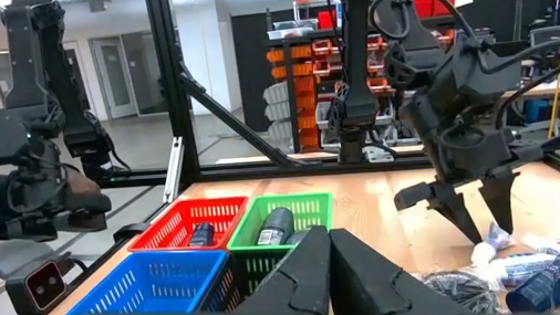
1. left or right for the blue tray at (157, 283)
Left.
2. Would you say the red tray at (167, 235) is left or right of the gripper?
Left.
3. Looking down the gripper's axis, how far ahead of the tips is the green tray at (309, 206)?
Around 372 mm.
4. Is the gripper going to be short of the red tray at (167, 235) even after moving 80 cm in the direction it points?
No.
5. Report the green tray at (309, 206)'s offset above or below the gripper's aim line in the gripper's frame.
164 mm down.
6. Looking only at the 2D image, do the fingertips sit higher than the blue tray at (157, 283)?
Yes.
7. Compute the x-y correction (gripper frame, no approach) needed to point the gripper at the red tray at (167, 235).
183 mm left and 194 mm down.
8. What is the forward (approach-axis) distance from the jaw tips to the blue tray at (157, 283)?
Around 239 mm.
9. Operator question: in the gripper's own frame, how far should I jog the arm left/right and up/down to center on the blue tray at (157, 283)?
163 mm left and 198 mm down.
